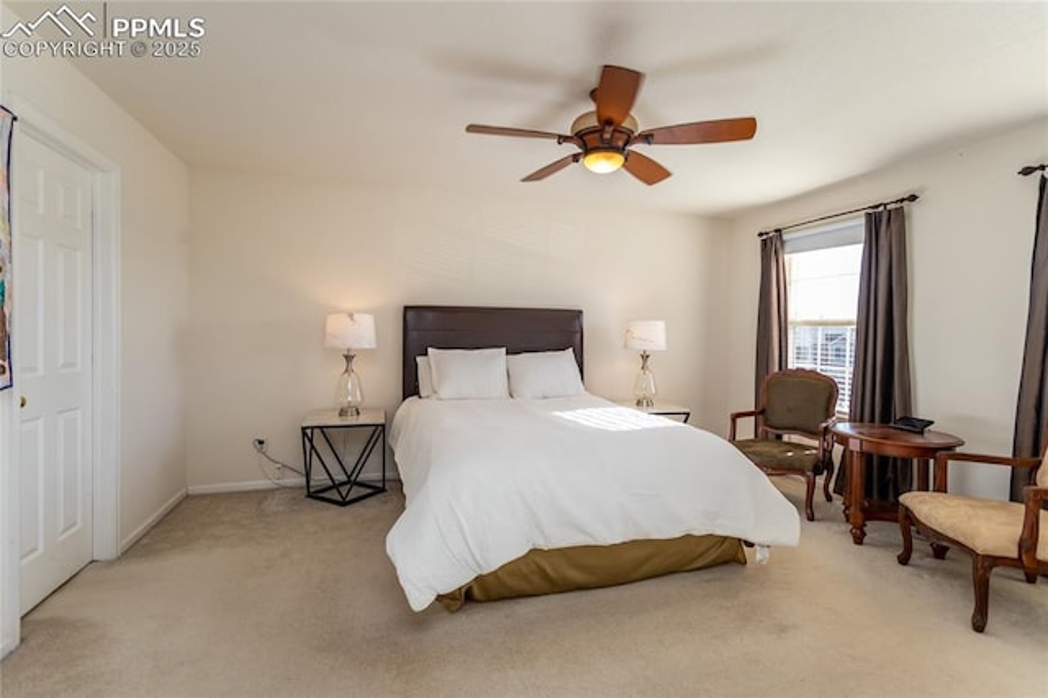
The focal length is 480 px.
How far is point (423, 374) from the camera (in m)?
4.109
